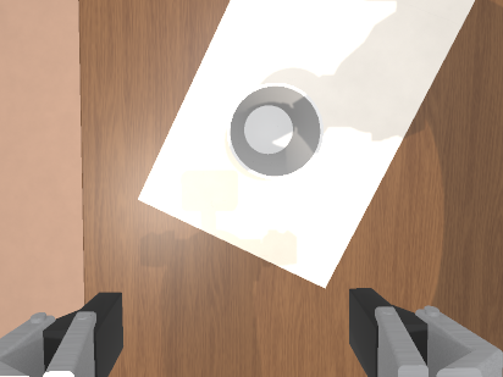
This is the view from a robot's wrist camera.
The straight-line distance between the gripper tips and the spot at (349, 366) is 15 inches.
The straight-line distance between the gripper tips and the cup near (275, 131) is 11 inches.
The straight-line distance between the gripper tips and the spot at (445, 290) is 15 inches.
